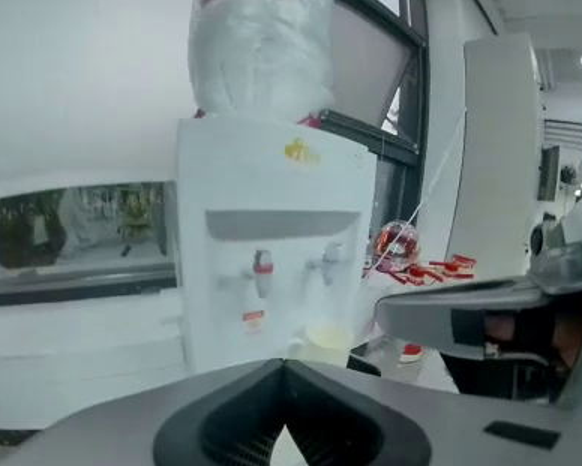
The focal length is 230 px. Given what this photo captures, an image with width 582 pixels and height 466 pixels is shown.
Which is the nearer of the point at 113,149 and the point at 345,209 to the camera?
the point at 345,209

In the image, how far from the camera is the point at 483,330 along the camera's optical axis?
0.085 metres

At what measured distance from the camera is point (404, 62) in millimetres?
1289

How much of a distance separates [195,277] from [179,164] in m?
0.129

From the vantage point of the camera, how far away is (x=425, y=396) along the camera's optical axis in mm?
63

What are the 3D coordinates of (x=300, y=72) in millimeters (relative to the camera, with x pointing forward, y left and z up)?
(294, -15, 233)

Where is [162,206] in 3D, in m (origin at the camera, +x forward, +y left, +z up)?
(0.825, 0.508, 0.114)

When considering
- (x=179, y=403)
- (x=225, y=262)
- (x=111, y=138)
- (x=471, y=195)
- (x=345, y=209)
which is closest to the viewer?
(x=179, y=403)

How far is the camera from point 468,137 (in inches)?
43.37

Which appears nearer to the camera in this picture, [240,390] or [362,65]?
[240,390]

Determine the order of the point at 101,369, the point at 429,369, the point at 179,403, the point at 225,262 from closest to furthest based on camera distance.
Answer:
the point at 179,403 < the point at 225,262 < the point at 101,369 < the point at 429,369

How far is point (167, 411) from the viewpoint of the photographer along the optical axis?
55 millimetres

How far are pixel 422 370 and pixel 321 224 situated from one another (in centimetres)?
82.6

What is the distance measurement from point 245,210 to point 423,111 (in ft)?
5.321

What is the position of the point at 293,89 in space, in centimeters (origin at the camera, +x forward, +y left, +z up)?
(29.7, -0.4, 20.7)

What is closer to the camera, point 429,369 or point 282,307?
point 282,307

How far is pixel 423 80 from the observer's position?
127.7cm

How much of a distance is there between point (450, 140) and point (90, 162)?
5.839 ft

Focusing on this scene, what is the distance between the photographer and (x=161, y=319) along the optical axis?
583mm

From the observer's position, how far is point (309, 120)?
34.7 cm

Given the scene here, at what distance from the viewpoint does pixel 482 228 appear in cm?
106.4

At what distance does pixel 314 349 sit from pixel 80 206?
94.3 cm

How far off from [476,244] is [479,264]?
0.368ft
